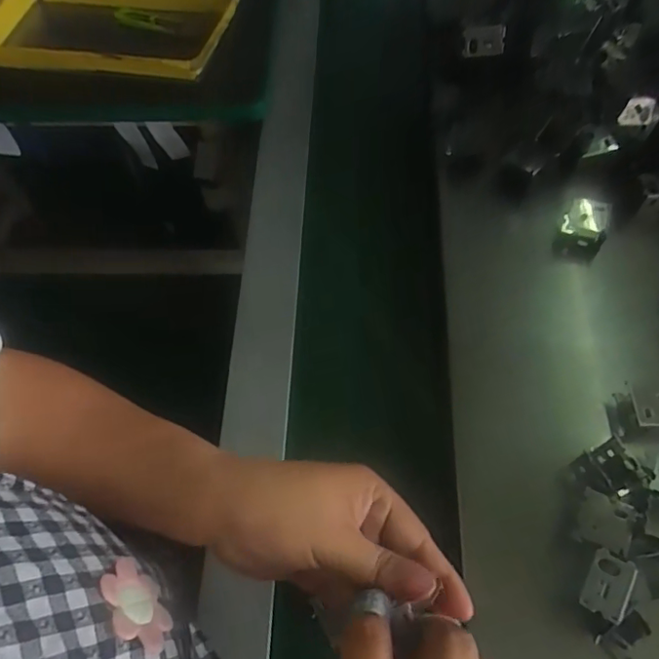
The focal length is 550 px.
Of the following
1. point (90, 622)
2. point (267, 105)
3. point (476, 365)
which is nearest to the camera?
point (90, 622)

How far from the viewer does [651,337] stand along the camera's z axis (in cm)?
39.1

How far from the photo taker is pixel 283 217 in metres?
0.482

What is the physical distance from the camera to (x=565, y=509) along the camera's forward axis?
1.117ft

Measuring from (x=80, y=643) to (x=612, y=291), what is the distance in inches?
15.39

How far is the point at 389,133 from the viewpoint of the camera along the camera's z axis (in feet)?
2.134

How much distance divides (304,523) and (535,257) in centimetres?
28.3

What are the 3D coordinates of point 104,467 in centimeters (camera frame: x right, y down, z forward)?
(-11.6, 7.1, 28.1)

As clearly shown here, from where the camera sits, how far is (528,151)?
434 millimetres

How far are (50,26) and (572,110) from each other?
56.5 cm

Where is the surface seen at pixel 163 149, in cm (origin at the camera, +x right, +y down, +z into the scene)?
(-18.5, -20.0, 60.8)

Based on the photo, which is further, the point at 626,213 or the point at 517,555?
the point at 626,213

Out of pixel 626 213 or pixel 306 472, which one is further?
pixel 626 213

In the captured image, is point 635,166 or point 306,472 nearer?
point 306,472

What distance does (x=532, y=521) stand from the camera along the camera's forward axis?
34.2cm

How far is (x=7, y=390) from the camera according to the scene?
1.023 ft

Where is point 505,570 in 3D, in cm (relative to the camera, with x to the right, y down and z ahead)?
(11.0, 15.0, 34.0)

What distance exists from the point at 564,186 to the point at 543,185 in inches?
0.63

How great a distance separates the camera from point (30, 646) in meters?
0.188

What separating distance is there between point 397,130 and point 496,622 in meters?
0.521

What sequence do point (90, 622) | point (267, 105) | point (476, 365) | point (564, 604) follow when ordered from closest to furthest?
point (90, 622) → point (564, 604) → point (476, 365) → point (267, 105)

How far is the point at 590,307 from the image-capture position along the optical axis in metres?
0.405

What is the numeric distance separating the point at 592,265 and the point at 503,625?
0.260 m
